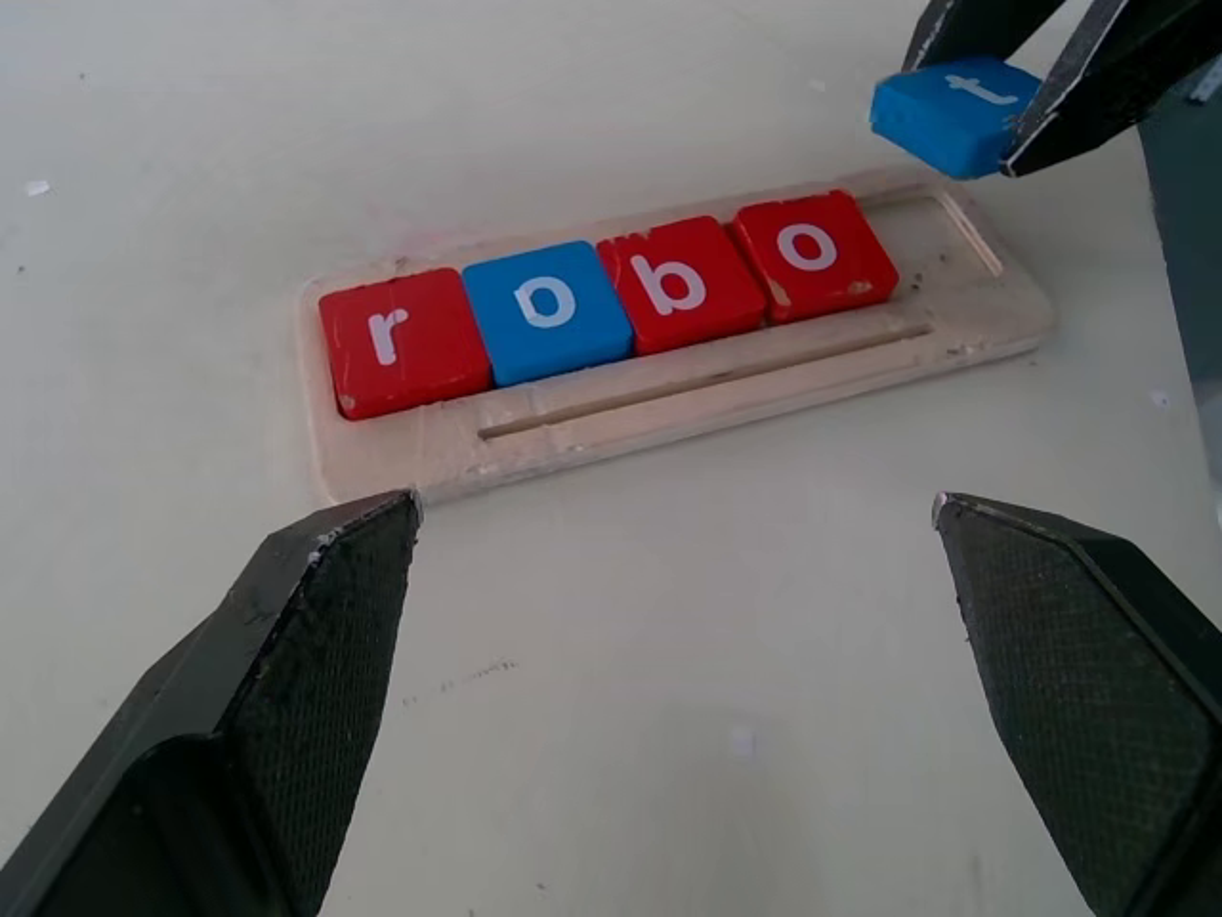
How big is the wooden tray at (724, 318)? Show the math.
Actual size ≈ 17.4 cm
Endpoints: (308, 402), (1012, 261)
Apparent size = sqrt((1012 - 308)^2 + (402 - 261)^2) = 718 px
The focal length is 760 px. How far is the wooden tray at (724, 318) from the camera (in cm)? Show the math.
Depth = focal length * actual size / apparent size = 760 * 17.4 / 718 = 18.4 cm
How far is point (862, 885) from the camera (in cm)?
12.0
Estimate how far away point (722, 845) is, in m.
0.121
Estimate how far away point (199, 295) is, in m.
0.174
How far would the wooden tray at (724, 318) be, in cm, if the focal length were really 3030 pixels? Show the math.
Depth = focal length * actual size / apparent size = 3030 * 17.4 / 718 = 73.4 cm
